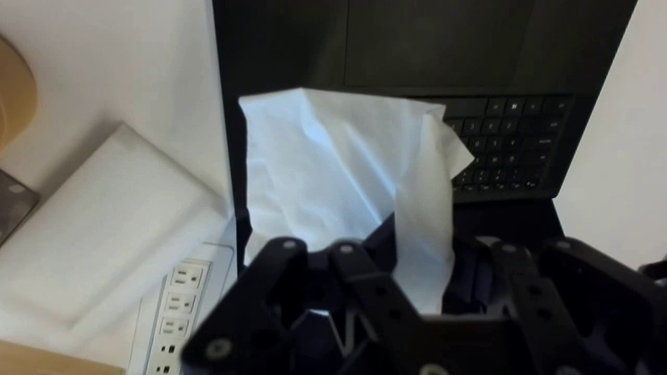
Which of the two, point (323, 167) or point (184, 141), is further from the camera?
point (184, 141)

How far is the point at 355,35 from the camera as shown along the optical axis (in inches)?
11.55

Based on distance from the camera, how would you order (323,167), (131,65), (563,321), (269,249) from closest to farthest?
(563,321), (269,249), (323,167), (131,65)

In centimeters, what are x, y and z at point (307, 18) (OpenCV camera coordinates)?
(-2.1, -12.6, 28.2)

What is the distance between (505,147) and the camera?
0.377 m

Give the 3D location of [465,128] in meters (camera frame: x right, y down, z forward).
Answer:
(0.120, -0.056, 0.356)

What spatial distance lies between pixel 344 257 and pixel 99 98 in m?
0.271

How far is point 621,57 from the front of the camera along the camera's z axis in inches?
14.03

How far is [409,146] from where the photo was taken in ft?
0.543

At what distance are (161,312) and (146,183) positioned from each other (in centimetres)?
16.0

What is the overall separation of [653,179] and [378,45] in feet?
1.269

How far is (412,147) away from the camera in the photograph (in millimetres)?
165

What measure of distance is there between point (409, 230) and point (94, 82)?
0.272 m

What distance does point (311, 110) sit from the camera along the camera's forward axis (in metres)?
0.175

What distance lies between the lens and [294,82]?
0.997 ft

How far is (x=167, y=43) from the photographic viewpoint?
283 mm

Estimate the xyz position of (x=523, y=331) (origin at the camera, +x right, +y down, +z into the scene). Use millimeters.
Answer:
(39, 30, 80)

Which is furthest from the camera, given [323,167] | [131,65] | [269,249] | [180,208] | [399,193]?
[180,208]

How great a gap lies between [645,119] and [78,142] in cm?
54.1

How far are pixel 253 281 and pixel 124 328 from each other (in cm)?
38.4

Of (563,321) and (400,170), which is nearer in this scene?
(563,321)

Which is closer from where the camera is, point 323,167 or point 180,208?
point 323,167

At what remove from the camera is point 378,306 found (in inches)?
3.50
